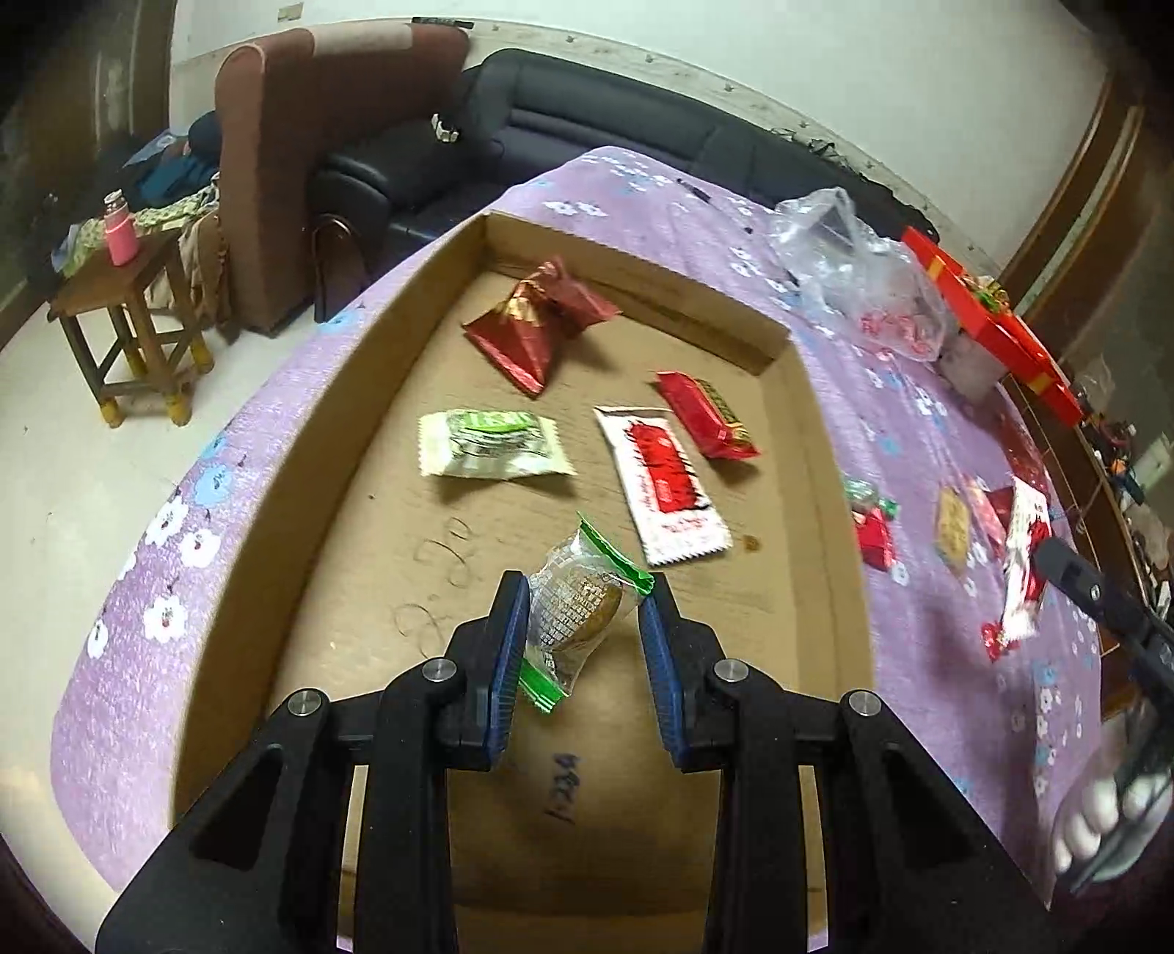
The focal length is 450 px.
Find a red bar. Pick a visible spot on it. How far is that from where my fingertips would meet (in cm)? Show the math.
Where the fingertips would meet: at (580, 598), depth ≈ 13.1 cm
Red bar: at (709, 415), depth ≈ 20.8 cm
Ahead = object depth - fingertip depth = 20.8 - 13.1 = 7.7 cm
Right of the fingertips ≈ 6.1 cm
Down from the fingertips ≈ -6.5 cm
Total distance = √(ahead² + right² + down²) = √(7.7² + 6.1² + (-6.5)²) = 11.8 cm
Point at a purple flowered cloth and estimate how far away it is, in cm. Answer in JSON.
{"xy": [918, 456], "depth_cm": 30.3}
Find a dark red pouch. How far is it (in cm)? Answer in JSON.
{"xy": [533, 331], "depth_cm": 19.3}
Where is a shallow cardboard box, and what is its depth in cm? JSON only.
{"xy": [301, 470], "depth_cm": 11.8}
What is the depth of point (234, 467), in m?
0.14
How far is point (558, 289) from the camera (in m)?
0.20
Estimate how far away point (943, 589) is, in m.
0.23
